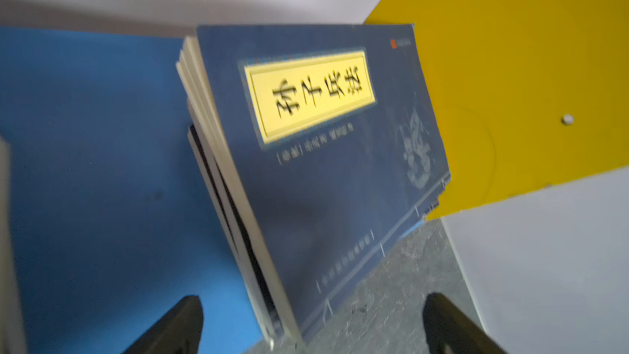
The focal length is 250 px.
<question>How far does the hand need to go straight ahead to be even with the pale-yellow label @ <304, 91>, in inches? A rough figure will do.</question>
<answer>That'd be 3 in.</answer>
